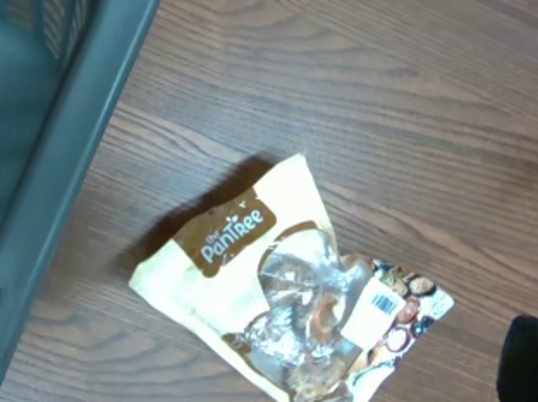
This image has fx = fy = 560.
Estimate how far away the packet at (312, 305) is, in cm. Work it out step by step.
Physical size ≈ 19.7 cm
Edge pixels: (206, 212), (391, 374)
Apparent size = √((391 − 206)² + (374 − 212)²) = 246 px
Distance from the camera = focal length × physical size ÷ apparent size = 560 × 19.7 ÷ 246 = 44.8 cm
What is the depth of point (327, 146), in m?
0.459
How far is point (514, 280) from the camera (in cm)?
48.0
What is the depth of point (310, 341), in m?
0.417
